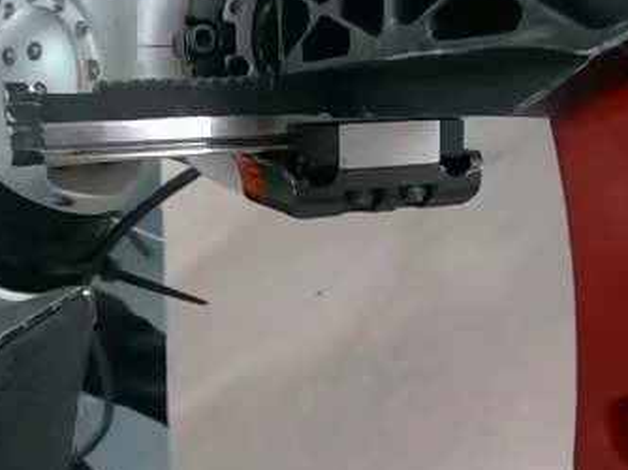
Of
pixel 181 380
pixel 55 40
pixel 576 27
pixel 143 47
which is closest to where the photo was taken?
pixel 576 27

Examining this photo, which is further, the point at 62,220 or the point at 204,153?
the point at 62,220

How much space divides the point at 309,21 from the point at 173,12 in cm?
6.0

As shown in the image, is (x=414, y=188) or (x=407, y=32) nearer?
(x=407, y=32)

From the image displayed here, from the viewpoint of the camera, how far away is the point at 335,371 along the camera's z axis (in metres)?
0.283

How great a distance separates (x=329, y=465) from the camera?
25.6 centimetres

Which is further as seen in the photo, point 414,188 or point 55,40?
point 55,40

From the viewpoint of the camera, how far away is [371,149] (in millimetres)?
124

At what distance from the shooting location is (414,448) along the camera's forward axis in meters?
0.238

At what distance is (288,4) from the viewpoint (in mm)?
99

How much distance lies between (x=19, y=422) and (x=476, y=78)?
5.7cm

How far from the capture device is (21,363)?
77mm

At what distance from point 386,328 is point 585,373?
20.5cm

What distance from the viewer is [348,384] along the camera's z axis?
0.900ft

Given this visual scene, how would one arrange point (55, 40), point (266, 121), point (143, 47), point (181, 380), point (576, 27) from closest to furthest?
point (576, 27)
point (266, 121)
point (143, 47)
point (55, 40)
point (181, 380)

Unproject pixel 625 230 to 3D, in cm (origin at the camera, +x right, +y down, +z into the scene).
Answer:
(2.8, 0.0, 6.7)

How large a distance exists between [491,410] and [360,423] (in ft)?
0.165

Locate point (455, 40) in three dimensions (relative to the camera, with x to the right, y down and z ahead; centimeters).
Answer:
(1.3, -1.8, 7.0)

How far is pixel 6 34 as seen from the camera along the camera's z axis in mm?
220

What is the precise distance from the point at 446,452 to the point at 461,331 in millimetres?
44

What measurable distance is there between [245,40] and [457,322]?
15.2 cm

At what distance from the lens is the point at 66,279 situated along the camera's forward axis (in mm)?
287

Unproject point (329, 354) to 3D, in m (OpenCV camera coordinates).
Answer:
(0.006, 0.047, 0.290)
